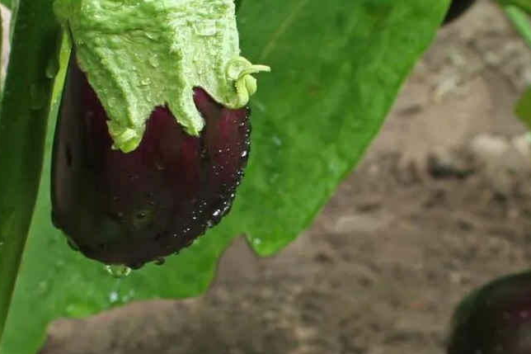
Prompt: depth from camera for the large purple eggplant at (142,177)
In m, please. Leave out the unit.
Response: 0.464

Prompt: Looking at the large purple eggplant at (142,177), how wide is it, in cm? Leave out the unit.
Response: 5.5

